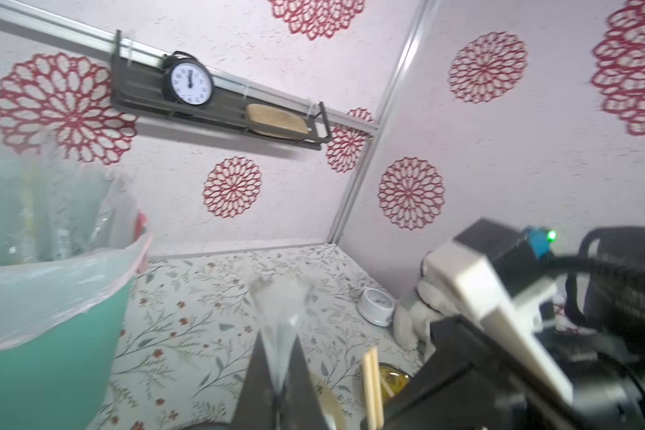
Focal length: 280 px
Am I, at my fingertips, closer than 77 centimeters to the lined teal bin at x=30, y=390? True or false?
True.
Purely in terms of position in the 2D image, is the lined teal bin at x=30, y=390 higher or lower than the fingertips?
Lower.
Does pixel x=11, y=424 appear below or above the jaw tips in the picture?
Below.
